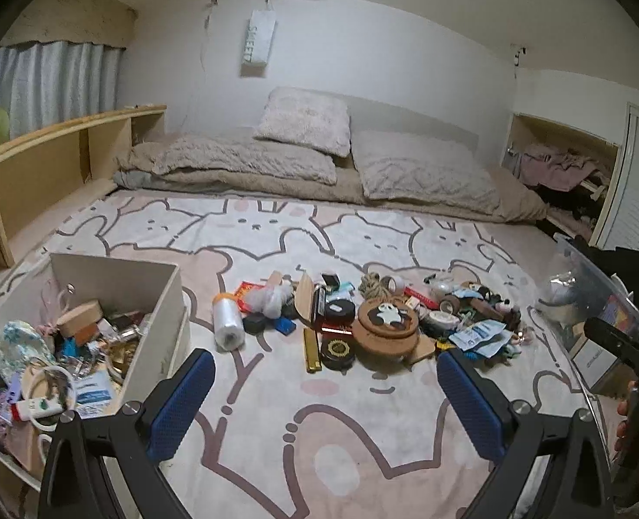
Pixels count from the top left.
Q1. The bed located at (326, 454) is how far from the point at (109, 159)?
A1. 1236 mm

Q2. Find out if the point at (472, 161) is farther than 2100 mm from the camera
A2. no

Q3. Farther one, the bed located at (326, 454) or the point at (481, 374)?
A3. the point at (481, 374)

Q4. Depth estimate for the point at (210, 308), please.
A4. 416 mm

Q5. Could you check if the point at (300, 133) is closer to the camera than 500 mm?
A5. no

